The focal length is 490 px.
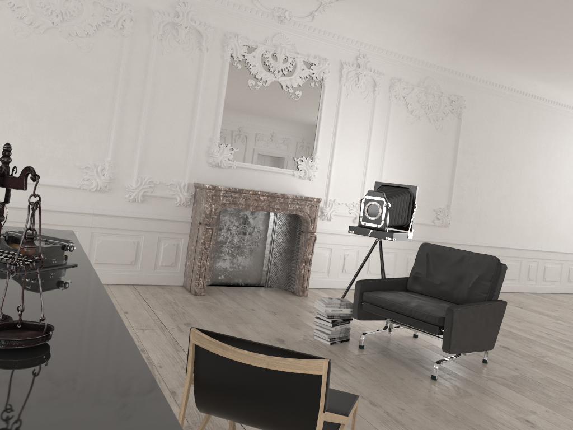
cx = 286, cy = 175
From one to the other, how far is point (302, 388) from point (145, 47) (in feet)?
15.4

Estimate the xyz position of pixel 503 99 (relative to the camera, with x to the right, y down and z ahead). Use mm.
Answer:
(3658, -1269, 8323)

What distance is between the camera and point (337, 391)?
7.77 feet

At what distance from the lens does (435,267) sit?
4.73 m

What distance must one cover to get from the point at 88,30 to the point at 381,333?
440cm

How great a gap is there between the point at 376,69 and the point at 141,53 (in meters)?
3.29

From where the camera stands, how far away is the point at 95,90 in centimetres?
536

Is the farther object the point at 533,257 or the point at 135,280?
the point at 533,257

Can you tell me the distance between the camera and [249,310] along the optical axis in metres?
5.18

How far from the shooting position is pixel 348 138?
6.91 meters

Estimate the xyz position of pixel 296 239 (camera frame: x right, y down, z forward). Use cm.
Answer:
(13, 82, 636)

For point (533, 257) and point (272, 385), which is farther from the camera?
point (533, 257)

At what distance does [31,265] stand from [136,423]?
21.7 inches

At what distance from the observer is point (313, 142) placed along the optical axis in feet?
21.8

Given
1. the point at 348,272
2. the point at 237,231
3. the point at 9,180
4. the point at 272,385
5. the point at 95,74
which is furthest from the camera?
the point at 348,272

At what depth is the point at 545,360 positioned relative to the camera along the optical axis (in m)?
4.75

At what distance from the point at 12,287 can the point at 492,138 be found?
26.1ft

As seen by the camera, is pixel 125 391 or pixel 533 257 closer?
pixel 125 391

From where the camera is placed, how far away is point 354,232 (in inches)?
204

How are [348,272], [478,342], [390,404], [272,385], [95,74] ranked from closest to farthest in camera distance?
[272,385] → [390,404] → [478,342] → [95,74] → [348,272]

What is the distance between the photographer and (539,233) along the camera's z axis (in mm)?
8899

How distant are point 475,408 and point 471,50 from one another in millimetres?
5680

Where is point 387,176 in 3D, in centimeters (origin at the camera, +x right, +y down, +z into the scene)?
(148, 2, 726)
